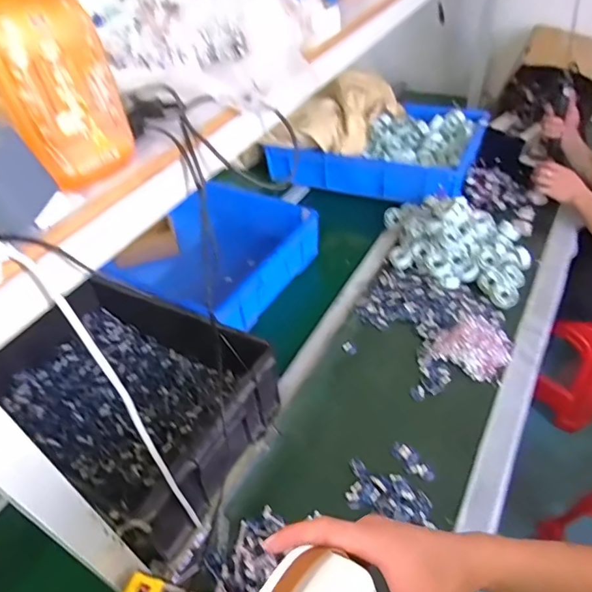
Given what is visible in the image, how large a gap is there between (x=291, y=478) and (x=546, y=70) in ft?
5.765

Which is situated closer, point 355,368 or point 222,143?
point 222,143

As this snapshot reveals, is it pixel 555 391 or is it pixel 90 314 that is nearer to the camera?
pixel 90 314

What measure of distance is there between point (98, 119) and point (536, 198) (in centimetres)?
144.3

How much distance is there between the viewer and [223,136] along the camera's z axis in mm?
642

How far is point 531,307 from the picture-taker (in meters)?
1.069

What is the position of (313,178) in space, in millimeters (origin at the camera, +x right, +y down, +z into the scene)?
(58, -378, 1563)

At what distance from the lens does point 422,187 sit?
4.622ft

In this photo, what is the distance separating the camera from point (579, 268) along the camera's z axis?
1384 mm

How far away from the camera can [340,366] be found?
3.207ft

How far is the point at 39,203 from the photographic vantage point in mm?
404

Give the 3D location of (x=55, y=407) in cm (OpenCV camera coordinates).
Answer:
(-45.7, 21.3, 89.3)

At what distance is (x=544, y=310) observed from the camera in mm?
1074

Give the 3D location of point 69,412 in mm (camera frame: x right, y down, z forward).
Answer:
(-427, 221, 885)

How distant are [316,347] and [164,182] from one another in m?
0.566

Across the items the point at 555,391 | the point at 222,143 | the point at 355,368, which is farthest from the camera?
the point at 555,391

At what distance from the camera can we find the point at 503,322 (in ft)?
3.544

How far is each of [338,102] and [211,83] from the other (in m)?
0.969

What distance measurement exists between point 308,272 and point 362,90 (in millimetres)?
589

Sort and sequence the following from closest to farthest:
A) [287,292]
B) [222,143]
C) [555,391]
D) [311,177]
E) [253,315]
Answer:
[222,143], [253,315], [287,292], [311,177], [555,391]

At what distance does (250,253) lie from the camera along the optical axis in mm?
1254

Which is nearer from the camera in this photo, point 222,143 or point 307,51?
point 222,143

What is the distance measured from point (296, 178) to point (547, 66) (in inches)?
40.14
